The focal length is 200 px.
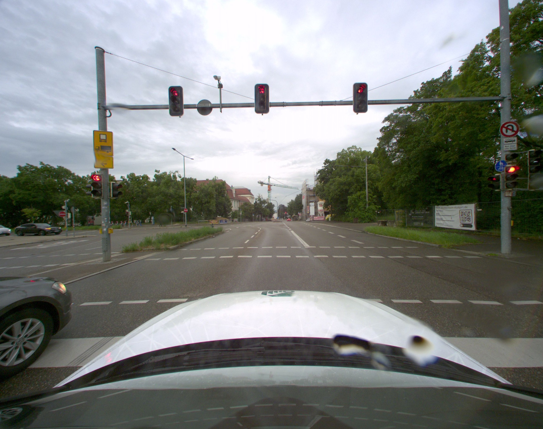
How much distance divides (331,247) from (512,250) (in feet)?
22.7

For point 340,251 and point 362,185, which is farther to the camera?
point 362,185

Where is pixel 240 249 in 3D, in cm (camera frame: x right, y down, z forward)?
(-158, 161, 929)

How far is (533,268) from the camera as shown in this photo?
5.72 meters

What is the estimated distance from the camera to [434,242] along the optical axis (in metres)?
10.1

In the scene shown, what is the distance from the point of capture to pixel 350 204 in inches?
1461

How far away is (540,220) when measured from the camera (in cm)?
1004

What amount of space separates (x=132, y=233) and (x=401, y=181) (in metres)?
27.8

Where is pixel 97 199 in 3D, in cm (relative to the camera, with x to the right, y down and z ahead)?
(-4268, -329, 4877)

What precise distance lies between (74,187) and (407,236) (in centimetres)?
6133

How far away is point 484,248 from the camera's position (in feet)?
28.6

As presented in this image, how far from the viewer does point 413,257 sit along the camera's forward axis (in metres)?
7.26

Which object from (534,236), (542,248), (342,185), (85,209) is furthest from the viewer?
(85,209)

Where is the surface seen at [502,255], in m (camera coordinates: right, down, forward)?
(8.16, 1.50, 7.30)

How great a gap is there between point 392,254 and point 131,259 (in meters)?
9.86

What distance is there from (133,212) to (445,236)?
182 ft

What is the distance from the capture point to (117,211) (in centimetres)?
4699

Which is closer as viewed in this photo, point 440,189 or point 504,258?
point 504,258

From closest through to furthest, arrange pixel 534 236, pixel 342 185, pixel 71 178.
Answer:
pixel 534 236 → pixel 342 185 → pixel 71 178

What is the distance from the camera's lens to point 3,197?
1584 inches

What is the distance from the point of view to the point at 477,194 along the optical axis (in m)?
15.2

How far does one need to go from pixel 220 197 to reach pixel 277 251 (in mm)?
52734
